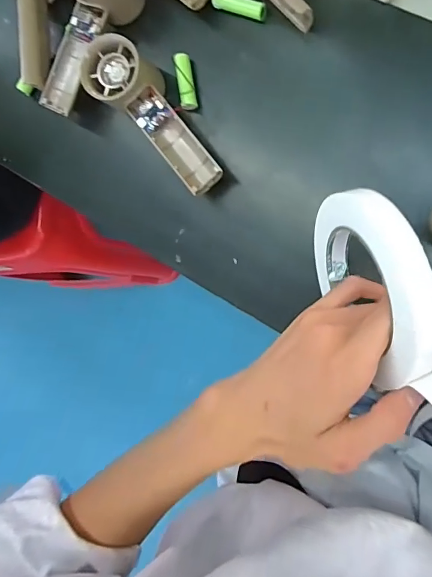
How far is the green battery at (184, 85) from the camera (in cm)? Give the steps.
Opposite edges: (181, 52), (190, 111)
Real size ≈ 5.7 cm
Size in pixels = √((190 − 181)² + (111 − 52)²) = 60 px
Focal length ≈ 420 px
Depth = focal length × real size ÷ size in pixels = 420 × 5.7 ÷ 60 = 39.9 cm
